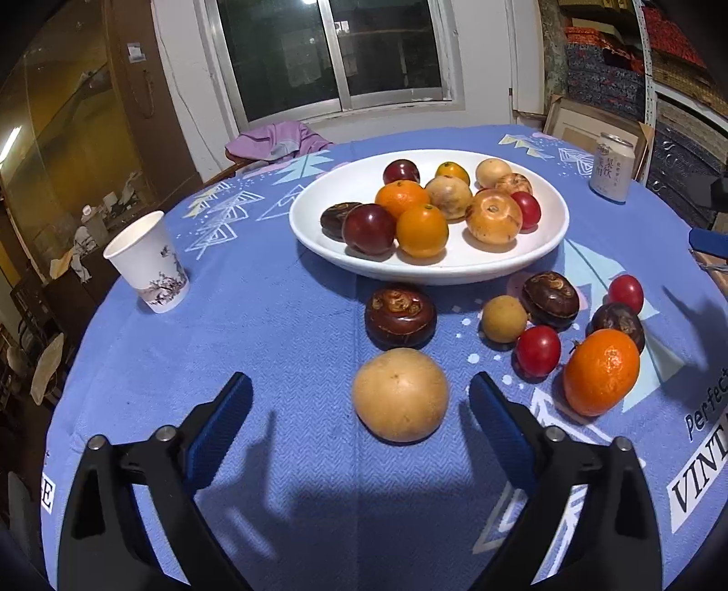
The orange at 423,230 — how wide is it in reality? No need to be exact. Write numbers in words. thirty-six millimetres
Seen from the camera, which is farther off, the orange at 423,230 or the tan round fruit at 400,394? the orange
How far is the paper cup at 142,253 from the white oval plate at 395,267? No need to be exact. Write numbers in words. two hundred ten millimetres
